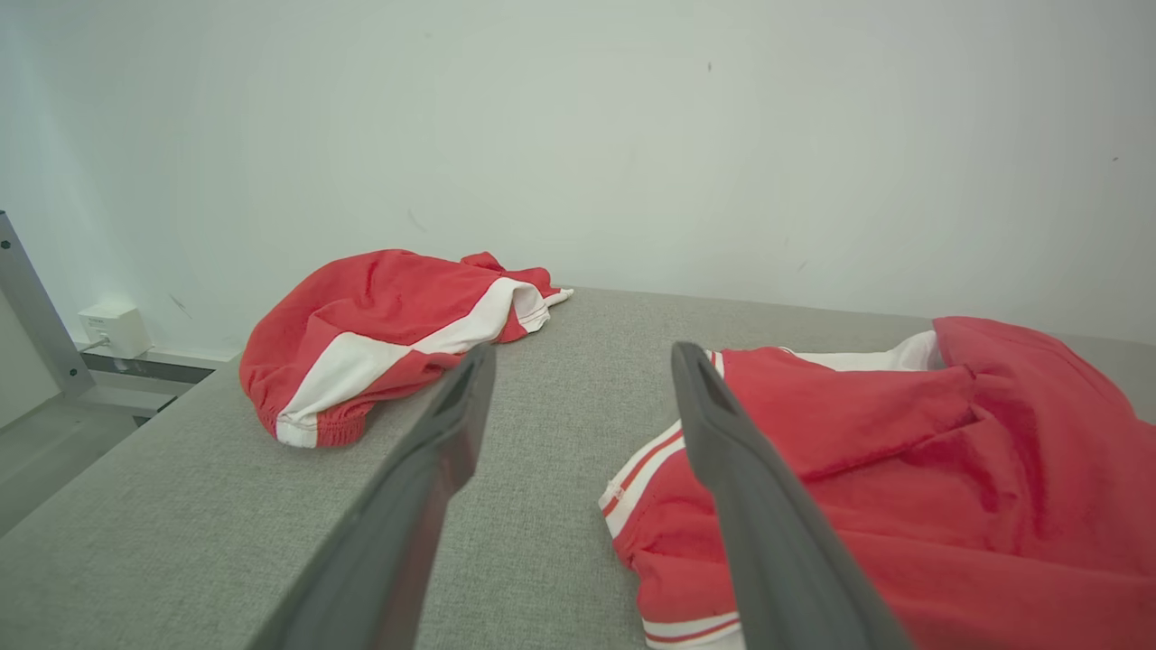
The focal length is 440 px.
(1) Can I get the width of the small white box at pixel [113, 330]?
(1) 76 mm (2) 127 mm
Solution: (1)
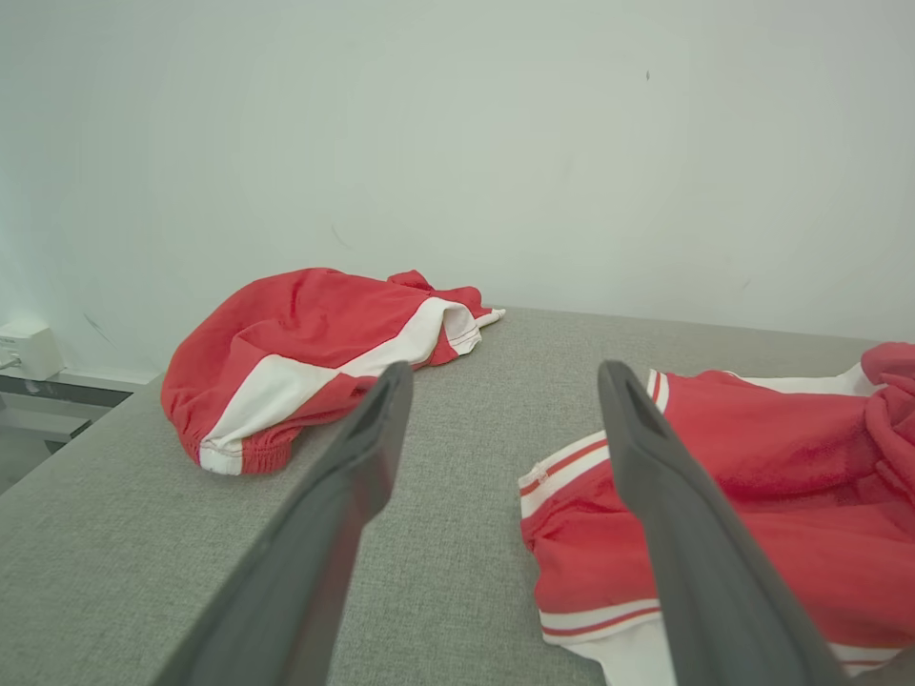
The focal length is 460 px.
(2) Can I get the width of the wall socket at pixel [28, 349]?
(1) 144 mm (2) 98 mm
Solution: (2)
